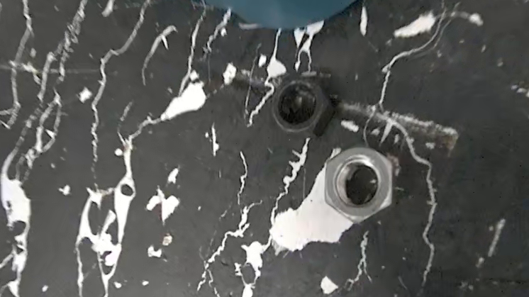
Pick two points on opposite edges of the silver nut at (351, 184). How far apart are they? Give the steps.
Real size ~ 2.4 cm
Edges: (325, 184), (393, 184)
Size in the image = 393 - 325 = 68 px
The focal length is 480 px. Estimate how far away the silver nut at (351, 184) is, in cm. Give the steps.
Depth = focal length * real size / size in the image = 480 * 2.4 / 68 = 16.9 cm
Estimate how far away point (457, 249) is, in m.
0.16
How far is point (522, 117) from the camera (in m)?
0.16
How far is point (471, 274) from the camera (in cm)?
15.9
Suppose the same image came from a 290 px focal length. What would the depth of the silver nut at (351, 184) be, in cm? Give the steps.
Depth = focal length * real size / size in the image = 290 * 2.4 / 68 = 10.2 cm
